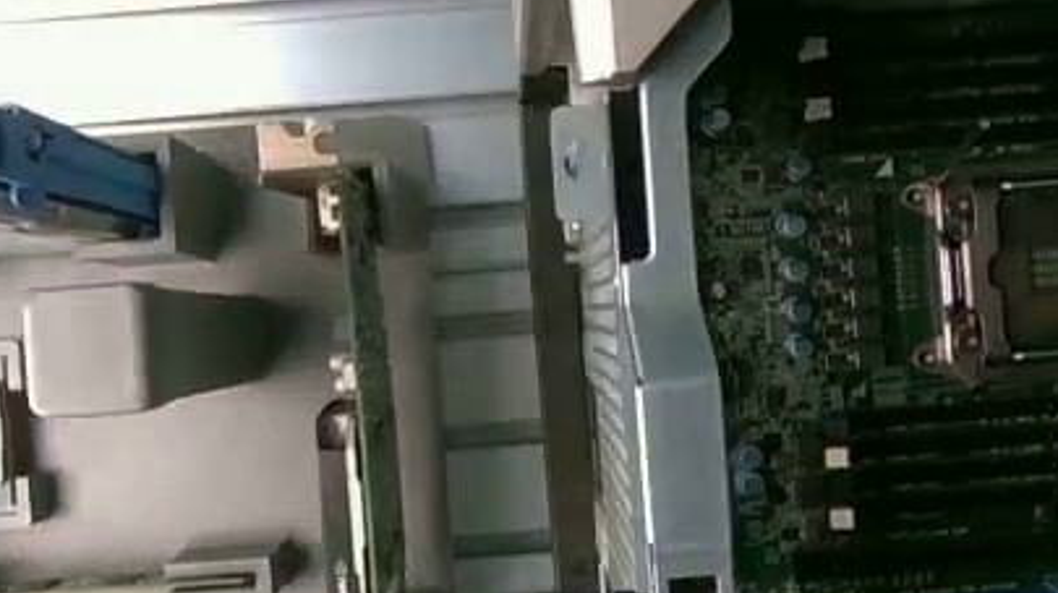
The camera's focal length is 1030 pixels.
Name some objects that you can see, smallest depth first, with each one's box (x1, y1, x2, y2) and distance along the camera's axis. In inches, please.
- gray plastic block: [24, 285, 272, 418], 8.9 in
- gray plastic block: [76, 136, 243, 266], 13.6 in

